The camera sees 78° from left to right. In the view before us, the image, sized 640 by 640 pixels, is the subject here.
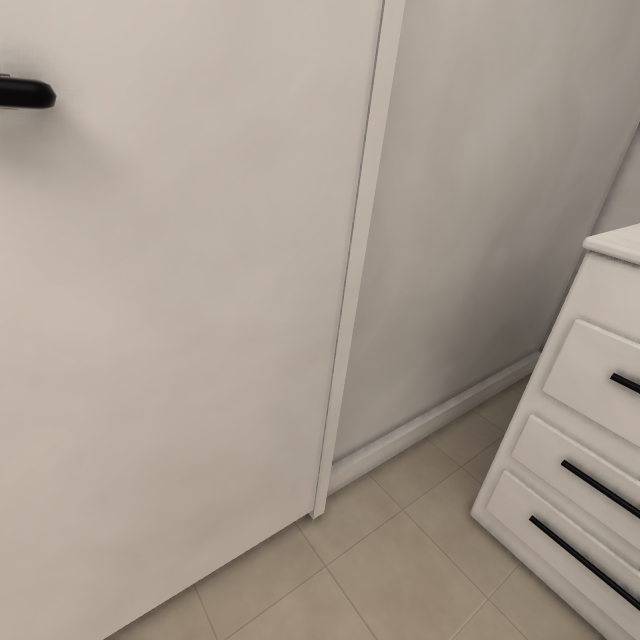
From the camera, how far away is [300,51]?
0.516 m

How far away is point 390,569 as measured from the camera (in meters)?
1.044

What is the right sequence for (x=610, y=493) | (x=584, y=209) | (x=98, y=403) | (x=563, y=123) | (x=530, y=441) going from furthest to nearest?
(x=584, y=209), (x=563, y=123), (x=530, y=441), (x=610, y=493), (x=98, y=403)

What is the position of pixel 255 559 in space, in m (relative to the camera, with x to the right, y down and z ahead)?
(-0.170, 0.633, 1.034)

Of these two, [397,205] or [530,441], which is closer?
[397,205]

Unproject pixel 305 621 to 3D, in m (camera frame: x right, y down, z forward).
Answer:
(-0.034, 0.711, 0.922)

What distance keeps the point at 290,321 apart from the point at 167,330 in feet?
0.738

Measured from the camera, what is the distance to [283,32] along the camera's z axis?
19.41 inches

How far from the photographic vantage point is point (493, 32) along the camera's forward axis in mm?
818

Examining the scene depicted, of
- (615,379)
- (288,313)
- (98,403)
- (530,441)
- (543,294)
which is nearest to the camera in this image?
(98,403)

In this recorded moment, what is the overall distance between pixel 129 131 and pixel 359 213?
1.271ft

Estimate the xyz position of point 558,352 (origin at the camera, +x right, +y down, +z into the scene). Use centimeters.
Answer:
(53.3, 7.3, 87.3)

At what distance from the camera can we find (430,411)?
1475 millimetres

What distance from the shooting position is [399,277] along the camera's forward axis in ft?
3.284

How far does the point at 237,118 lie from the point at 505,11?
2.272 feet

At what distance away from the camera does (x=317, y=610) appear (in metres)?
0.944

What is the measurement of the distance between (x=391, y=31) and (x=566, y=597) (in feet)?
4.342

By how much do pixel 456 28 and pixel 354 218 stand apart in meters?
0.434

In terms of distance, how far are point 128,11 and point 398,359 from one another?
994 millimetres

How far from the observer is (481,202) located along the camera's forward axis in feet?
3.520

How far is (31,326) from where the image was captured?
47.0 cm

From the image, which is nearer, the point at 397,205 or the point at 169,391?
the point at 169,391

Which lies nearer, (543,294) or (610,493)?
(610,493)
